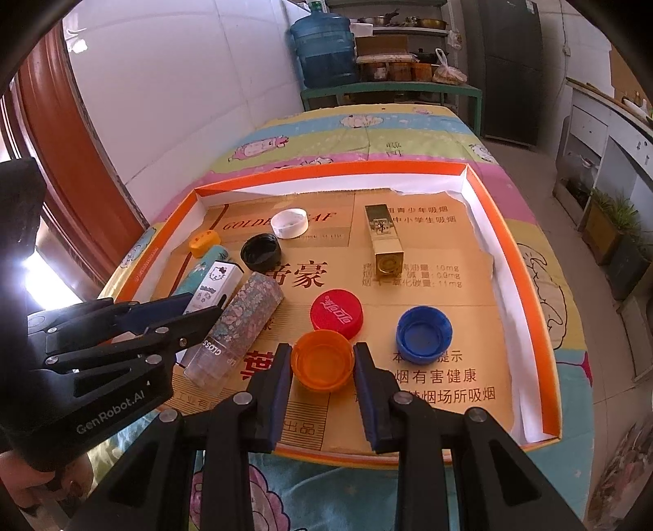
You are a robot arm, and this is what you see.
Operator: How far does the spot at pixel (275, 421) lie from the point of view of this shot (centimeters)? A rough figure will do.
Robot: approximately 7 centimeters
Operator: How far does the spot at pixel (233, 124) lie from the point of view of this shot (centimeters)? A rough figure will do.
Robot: approximately 48 centimeters
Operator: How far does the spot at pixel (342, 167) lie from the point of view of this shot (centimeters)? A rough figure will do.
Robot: approximately 22 centimeters
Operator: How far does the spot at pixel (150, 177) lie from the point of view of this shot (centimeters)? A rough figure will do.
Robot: approximately 30 centimeters
